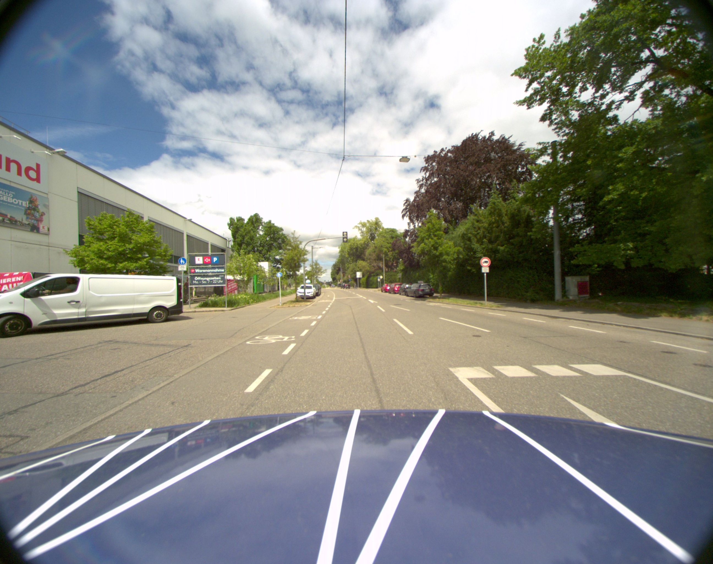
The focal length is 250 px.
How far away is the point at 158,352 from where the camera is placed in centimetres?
633

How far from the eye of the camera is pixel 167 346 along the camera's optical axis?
7070 mm

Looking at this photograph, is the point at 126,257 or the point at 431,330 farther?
the point at 126,257

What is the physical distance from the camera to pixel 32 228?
16.2m

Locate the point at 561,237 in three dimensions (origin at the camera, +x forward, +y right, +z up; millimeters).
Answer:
(15940, 12962, 2985)

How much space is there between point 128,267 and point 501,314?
72.8ft

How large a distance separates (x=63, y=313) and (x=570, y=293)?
74.3 ft

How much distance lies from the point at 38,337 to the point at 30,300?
4.33 ft

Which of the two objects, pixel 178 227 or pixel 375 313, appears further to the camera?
pixel 178 227

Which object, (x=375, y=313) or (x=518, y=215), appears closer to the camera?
(x=375, y=313)

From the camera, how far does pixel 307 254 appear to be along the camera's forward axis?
68.8ft

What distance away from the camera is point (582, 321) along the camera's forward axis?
9525 mm

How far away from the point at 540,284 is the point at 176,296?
19.4 m

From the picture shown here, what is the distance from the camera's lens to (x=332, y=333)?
28.1ft

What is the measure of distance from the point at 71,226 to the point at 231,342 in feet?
71.8

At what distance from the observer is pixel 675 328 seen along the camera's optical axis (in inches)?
303

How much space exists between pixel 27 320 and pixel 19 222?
1458 centimetres

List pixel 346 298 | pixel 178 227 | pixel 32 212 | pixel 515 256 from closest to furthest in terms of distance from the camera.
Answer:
1. pixel 515 256
2. pixel 32 212
3. pixel 346 298
4. pixel 178 227

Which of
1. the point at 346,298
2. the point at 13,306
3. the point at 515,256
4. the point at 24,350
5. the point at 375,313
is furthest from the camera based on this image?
the point at 346,298

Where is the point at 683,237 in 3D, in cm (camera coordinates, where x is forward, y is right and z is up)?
(920, 1198, 173)

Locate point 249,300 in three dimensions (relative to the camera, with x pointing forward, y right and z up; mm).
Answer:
(18805, -8167, -1172)

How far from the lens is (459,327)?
8.75m

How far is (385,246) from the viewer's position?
70.1 metres
